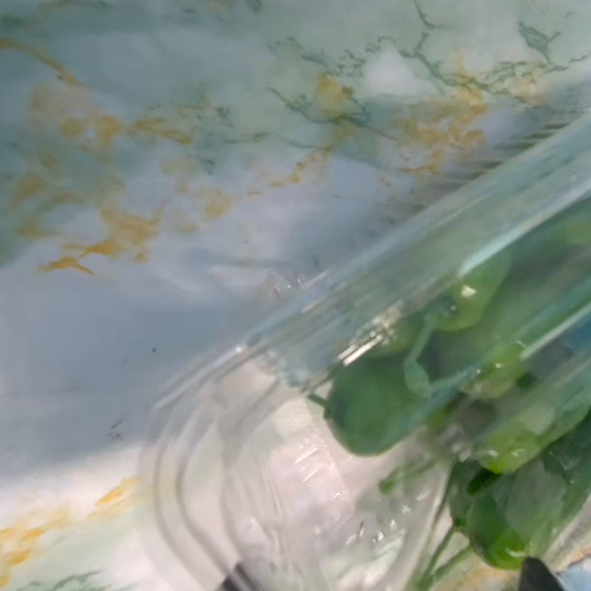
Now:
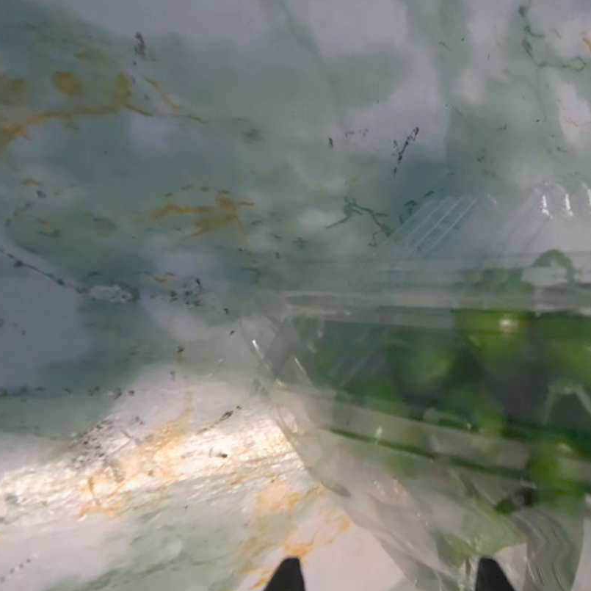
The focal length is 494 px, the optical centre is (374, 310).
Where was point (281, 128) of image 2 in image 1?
out of view
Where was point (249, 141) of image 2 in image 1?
out of view
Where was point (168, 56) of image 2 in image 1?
out of view
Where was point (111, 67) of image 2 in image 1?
out of view
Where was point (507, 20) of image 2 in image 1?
out of view
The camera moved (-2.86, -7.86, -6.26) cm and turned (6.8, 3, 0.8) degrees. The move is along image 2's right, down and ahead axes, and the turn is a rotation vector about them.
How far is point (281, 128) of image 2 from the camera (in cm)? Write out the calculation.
In image 1: out of view, so can't triangulate
Depth ≈ 13.0 cm
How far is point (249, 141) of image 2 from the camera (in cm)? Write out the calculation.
In image 1: out of view, so can't triangulate
Depth ≈ 12.6 cm
